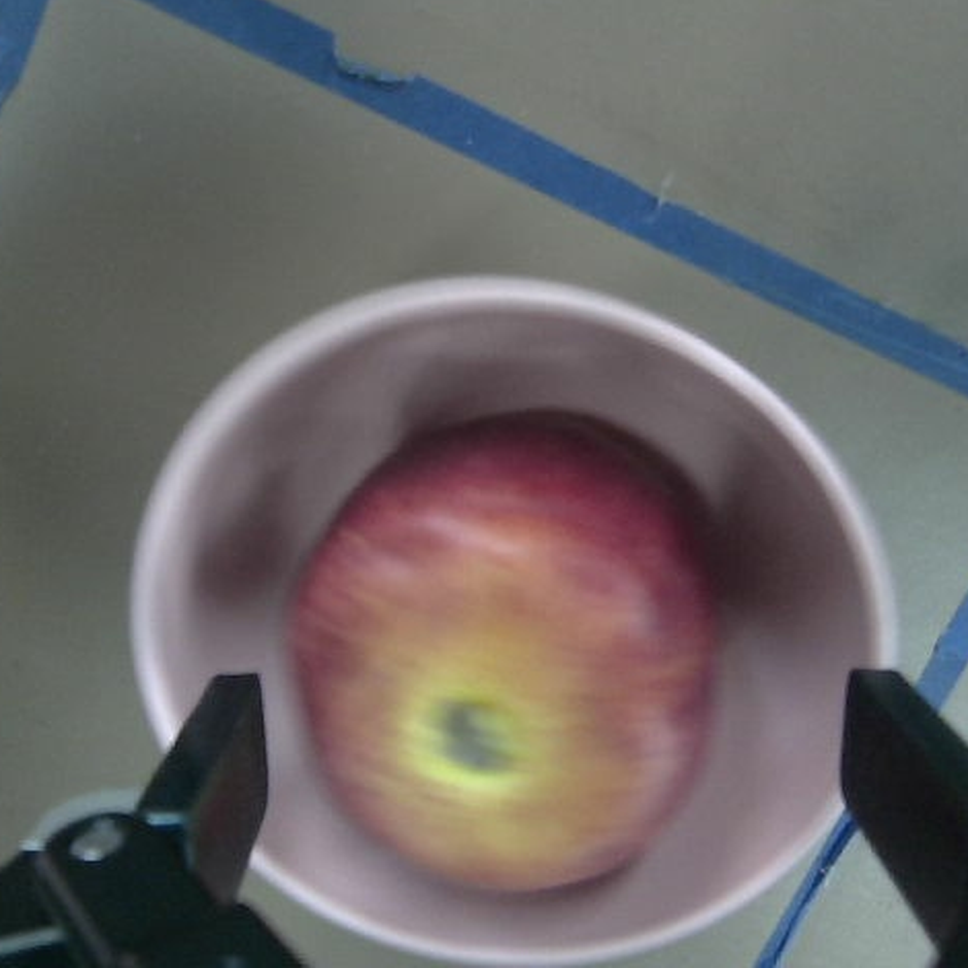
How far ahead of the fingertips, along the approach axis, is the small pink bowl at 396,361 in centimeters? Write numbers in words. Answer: five centimetres
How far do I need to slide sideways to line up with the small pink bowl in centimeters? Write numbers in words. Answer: three centimetres to the left
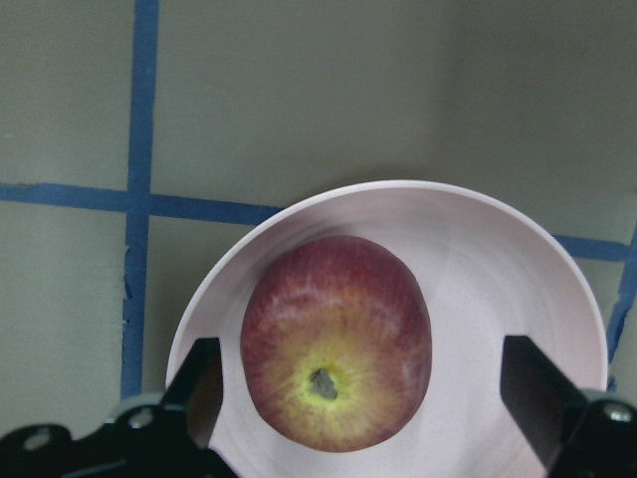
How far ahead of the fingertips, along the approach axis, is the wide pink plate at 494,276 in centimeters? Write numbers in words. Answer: six centimetres
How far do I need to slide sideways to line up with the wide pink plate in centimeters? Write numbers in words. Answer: six centimetres to the right
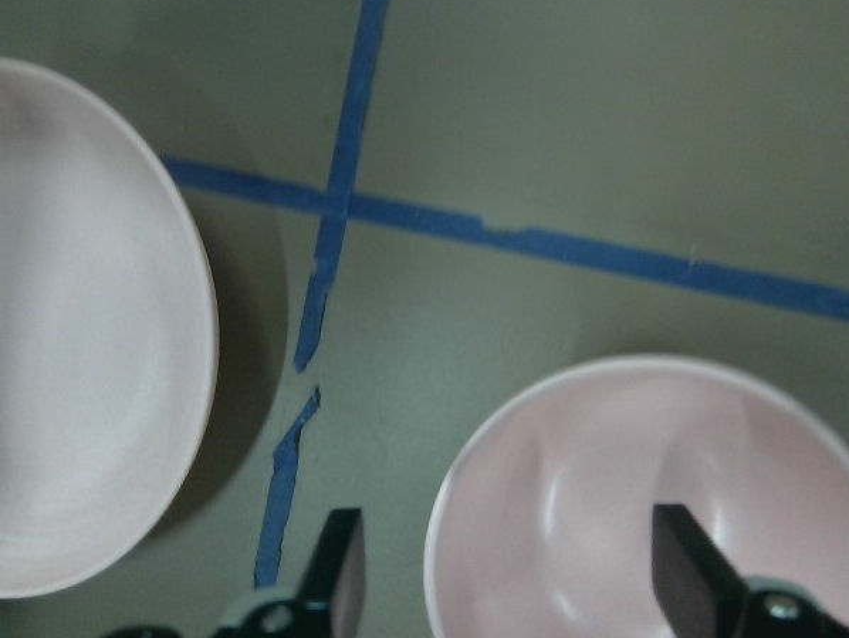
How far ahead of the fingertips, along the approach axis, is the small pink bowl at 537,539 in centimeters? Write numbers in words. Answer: six centimetres
